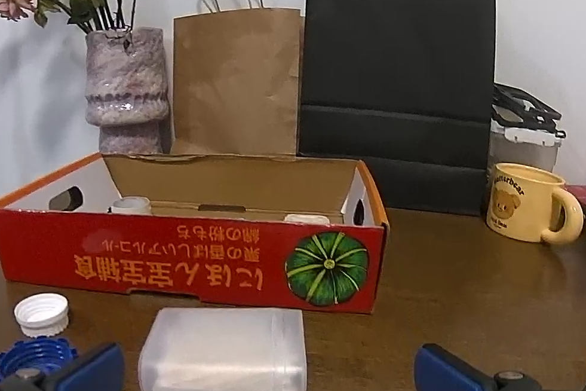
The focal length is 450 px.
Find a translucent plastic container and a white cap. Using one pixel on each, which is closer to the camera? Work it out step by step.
Translucent plastic container: at (226, 362), depth: about 20.8 cm
White cap: at (41, 314), depth: about 27.6 cm
Comparison: 20.8 < 27.6
Closer to the camera: translucent plastic container
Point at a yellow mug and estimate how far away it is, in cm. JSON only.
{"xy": [530, 211], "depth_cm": 45.1}
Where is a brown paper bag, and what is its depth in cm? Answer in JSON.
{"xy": [238, 82], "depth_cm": 60.3}
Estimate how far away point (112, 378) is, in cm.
11.6
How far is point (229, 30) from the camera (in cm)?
58.9
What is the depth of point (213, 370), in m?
0.20
